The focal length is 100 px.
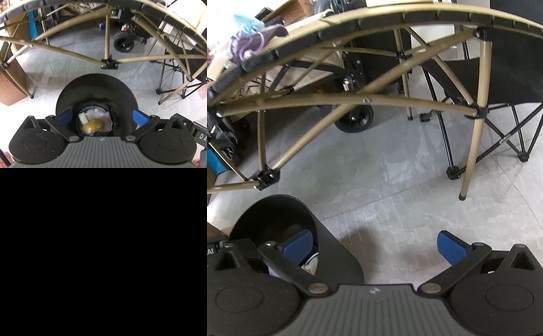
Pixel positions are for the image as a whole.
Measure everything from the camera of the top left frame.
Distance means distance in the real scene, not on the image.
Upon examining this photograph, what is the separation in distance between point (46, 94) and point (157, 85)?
763 millimetres

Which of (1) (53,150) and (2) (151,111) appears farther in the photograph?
(2) (151,111)

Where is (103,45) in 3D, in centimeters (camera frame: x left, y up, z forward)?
(-0.6, 35.4, 78.0)

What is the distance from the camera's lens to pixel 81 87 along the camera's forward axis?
11.56 inches

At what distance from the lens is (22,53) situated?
0.638 m

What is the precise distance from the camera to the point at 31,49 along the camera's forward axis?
670 millimetres

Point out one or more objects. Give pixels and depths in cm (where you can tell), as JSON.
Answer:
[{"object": "black trash bin", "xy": [97, 90], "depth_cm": 32.3}, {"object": "white block", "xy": [83, 117]}, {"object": "pale purple cloth", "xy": [106, 121]}, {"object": "black wheel", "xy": [123, 42], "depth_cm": 68.6}, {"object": "cardboard box", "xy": [10, 83]}]

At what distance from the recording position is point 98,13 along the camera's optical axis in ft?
0.457

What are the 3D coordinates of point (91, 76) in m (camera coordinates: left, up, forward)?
(0.032, 0.030, 0.284)

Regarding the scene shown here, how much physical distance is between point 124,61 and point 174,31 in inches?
60.83

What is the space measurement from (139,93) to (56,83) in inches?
20.91

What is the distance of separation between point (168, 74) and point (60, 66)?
3.004 ft

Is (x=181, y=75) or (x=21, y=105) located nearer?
(x=21, y=105)

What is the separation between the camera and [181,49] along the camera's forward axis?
523mm

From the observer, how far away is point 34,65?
593 millimetres

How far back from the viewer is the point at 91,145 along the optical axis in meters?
0.052

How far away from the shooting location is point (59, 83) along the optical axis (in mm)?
555

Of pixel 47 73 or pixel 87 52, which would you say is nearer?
pixel 47 73
